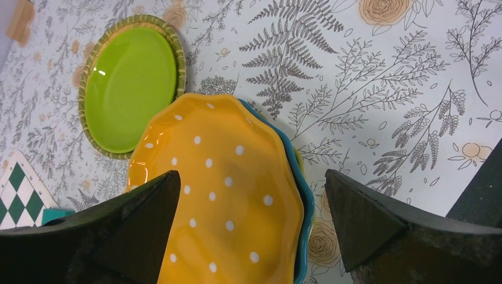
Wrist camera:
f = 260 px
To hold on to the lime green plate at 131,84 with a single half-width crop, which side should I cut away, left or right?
Right

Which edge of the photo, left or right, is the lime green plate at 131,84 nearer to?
Left

